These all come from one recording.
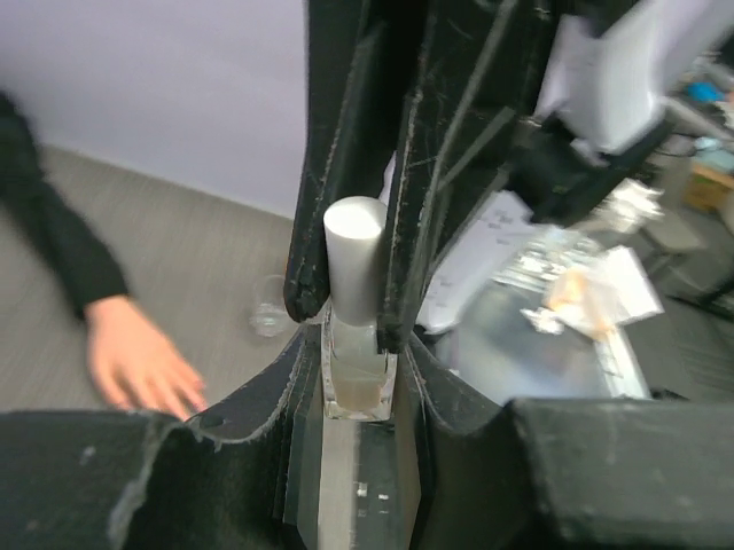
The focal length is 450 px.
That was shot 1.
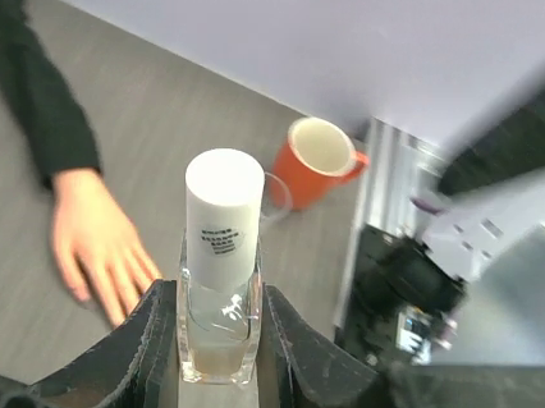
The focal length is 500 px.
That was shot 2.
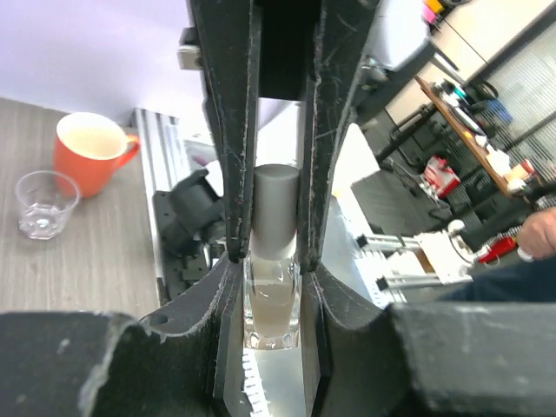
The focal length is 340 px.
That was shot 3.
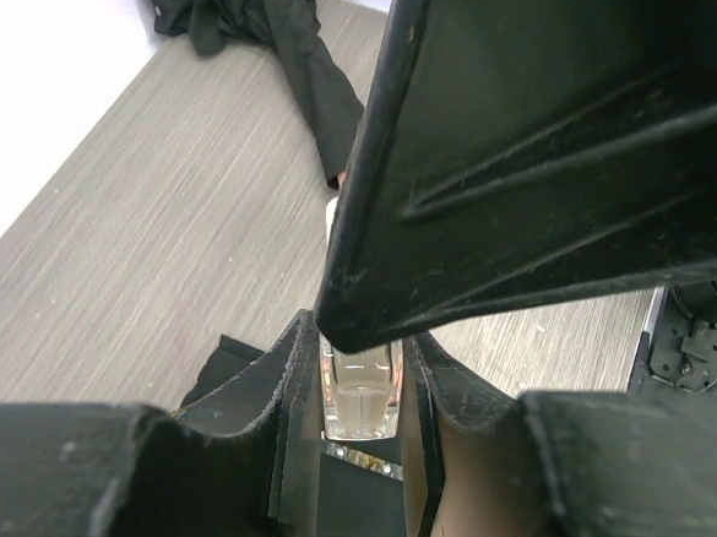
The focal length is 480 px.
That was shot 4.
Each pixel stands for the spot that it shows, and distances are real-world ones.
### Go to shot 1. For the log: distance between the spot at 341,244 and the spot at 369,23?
It's about 0.052 metres.

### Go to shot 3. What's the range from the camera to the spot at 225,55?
Roughly 0.092 metres.

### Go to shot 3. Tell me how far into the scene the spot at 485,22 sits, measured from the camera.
Roughly 3.424 metres from the viewpoint.

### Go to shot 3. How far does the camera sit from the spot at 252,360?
It's roughly 0.503 metres from the lens.

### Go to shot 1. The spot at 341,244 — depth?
Close to 0.100 metres.

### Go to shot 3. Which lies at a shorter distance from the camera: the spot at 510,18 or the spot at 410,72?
Should be the spot at 410,72.

